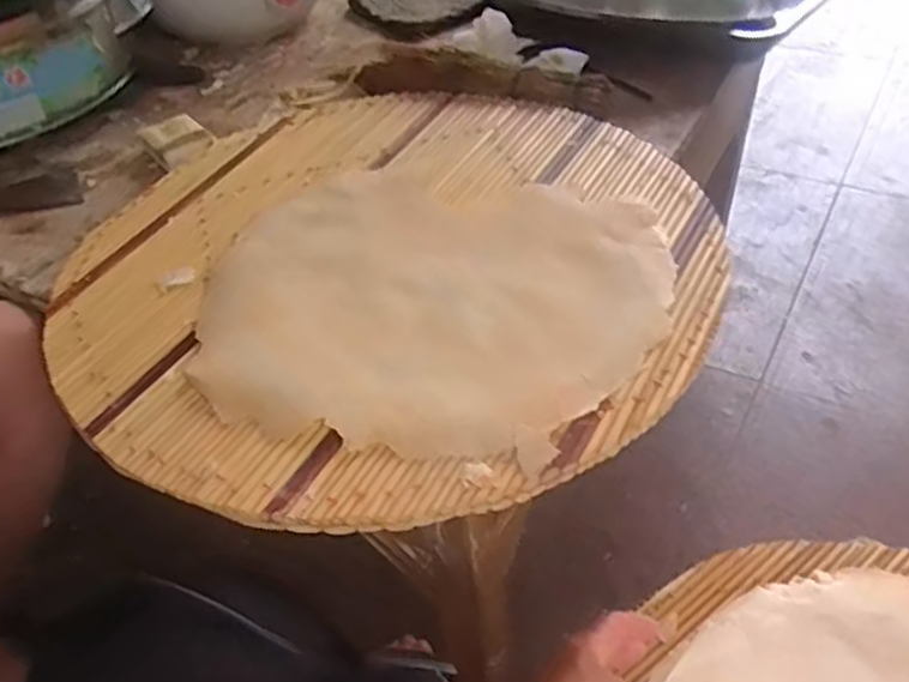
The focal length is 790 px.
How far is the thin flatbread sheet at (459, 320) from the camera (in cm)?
61.4
